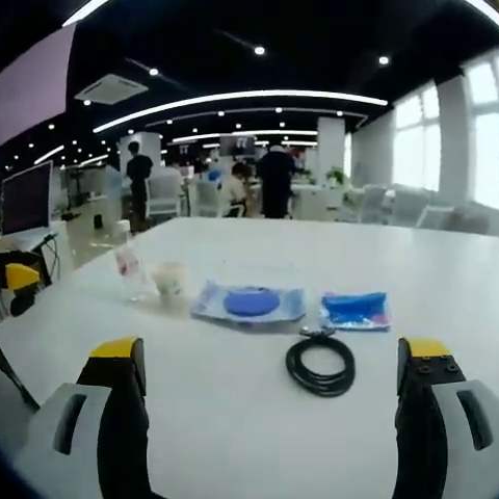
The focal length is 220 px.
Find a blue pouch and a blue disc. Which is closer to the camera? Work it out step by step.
Blue pouch: at (359, 312), depth: about 37.5 cm
Blue disc: at (255, 301), depth: about 41.6 cm
Comparison: 37.5 < 41.6
Answer: blue pouch
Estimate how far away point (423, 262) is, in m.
0.618
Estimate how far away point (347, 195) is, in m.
3.117
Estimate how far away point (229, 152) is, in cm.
321.7
